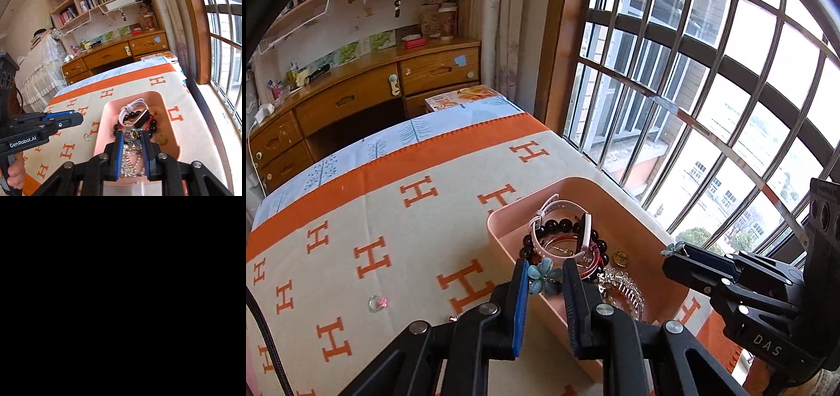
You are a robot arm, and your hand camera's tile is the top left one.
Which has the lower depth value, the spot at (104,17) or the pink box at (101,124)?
pink box at (101,124)
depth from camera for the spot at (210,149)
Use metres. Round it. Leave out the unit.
0.13
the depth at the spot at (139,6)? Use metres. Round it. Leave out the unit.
1.06
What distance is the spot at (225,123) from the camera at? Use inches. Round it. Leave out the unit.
17
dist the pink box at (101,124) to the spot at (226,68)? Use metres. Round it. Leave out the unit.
0.78
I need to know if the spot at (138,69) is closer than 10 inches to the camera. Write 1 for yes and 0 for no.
0
